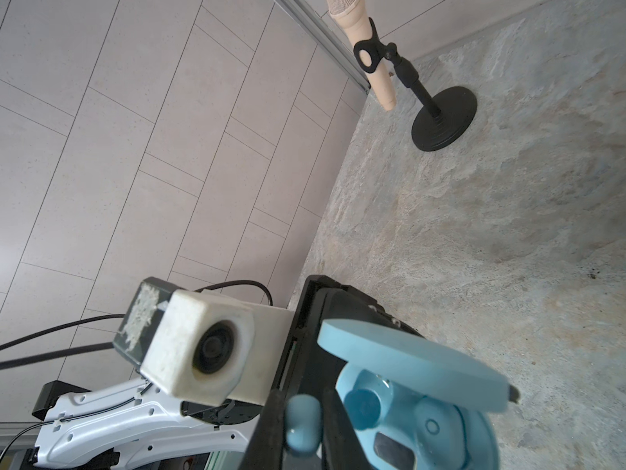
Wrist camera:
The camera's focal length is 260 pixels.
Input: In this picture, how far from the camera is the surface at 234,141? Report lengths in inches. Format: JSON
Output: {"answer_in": 25.6}
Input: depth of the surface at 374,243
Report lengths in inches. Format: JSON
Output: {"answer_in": 21.9}
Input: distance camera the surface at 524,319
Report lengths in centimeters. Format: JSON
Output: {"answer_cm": 33.2}
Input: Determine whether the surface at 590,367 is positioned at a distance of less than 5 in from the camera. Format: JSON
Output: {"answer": false}
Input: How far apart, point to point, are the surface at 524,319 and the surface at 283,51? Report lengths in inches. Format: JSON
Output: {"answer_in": 28.2}
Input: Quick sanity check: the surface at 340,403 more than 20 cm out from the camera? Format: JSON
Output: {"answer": false}
